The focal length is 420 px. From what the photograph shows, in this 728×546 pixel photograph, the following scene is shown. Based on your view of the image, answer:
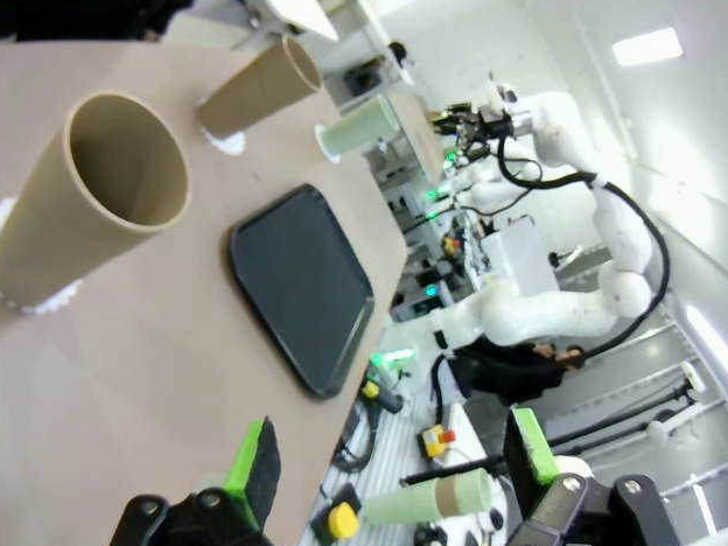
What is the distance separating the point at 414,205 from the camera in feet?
7.99

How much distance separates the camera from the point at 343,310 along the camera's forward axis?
2.308ft

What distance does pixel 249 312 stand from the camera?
48.9 cm

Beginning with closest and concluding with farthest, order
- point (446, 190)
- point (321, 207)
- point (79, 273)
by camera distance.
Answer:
point (79, 273), point (321, 207), point (446, 190)

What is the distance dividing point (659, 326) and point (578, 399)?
1.20m

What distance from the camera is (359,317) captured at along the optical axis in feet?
2.45

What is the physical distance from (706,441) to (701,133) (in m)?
2.30

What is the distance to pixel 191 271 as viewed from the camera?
0.43 m

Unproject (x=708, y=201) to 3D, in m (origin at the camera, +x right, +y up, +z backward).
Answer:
(2.855, 0.609, -2.668)

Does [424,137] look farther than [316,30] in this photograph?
Yes

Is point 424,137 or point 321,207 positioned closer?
point 321,207

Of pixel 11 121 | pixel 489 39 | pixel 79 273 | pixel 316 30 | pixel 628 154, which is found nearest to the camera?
pixel 79 273

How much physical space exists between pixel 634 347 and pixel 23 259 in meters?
4.46

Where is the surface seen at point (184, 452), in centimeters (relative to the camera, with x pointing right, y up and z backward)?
(-15.7, -15.7, -33.0)

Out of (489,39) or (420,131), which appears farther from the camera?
(489,39)

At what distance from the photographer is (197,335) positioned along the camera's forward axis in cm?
40.1

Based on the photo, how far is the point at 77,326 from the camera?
0.924 feet

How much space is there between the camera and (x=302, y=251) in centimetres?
65.7

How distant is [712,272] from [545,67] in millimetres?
2924

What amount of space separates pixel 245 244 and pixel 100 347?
0.26 m

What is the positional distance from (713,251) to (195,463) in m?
4.07

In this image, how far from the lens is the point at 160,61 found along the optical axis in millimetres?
483

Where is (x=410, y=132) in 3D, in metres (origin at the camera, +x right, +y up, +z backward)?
(0.251, 0.764, -2.229)
